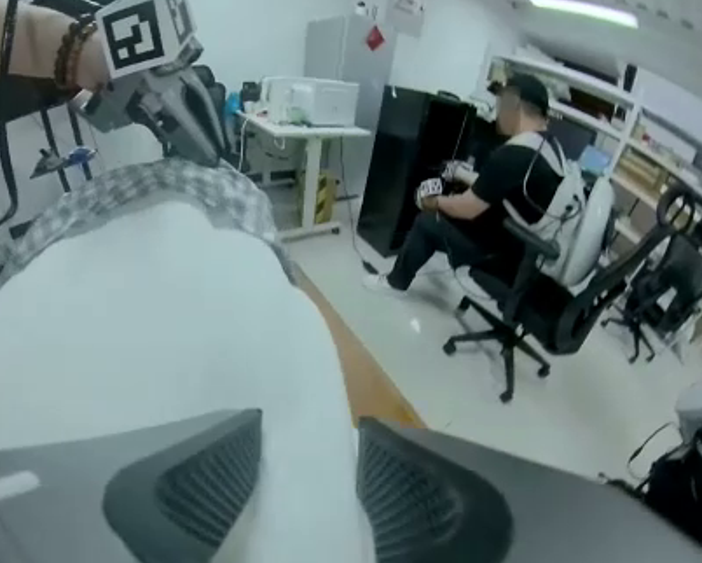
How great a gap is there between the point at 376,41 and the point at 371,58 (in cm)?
13.5

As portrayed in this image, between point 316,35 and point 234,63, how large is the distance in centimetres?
64.4

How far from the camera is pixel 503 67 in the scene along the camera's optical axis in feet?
8.647

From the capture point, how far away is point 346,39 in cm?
142.7

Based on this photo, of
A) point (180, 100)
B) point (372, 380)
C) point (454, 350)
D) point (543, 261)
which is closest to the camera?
point (180, 100)

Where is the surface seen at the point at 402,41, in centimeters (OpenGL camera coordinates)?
(53.3, 214.0, -193.9)

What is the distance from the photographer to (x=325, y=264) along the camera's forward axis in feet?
5.337

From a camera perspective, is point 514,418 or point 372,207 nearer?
point 514,418

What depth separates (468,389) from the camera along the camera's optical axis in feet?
3.771

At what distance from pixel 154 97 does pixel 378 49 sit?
207.8cm

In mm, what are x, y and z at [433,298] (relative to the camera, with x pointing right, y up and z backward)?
(490, -97, -1572)

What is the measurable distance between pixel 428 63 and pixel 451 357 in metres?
2.699

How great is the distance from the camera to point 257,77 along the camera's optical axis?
1670mm

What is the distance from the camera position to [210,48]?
136.4 cm

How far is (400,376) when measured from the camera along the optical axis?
1.143 metres

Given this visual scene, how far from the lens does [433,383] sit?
1145 millimetres

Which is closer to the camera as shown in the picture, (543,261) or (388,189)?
(543,261)

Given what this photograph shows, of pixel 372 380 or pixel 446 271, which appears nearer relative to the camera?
pixel 372 380

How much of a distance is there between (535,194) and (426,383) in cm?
86.2

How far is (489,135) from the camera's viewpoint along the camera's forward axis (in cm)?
161.2

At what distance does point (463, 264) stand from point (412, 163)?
2.054 ft

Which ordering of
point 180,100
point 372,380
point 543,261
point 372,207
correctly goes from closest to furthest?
point 180,100 → point 372,380 → point 543,261 → point 372,207

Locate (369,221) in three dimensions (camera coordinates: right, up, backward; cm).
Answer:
(12.8, 40.7, -179.8)
